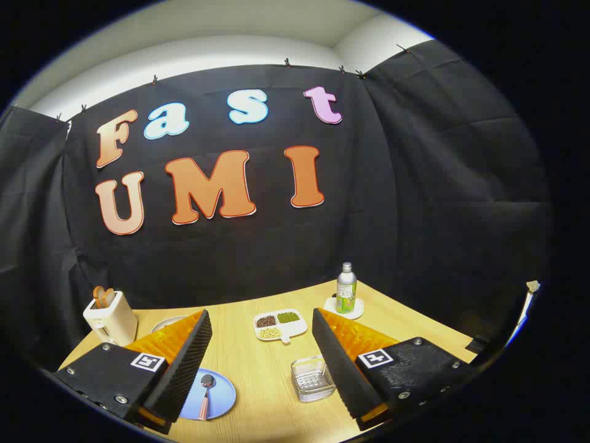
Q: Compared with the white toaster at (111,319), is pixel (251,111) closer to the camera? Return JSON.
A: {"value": false}
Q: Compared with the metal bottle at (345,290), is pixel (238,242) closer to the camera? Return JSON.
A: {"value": false}
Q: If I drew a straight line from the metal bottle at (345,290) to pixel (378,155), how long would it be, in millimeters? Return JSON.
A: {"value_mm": 836}
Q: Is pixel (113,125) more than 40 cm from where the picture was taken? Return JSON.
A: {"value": true}
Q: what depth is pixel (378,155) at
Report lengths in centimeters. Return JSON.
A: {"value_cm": 98.8}
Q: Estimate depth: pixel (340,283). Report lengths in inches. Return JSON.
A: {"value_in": 21.8}
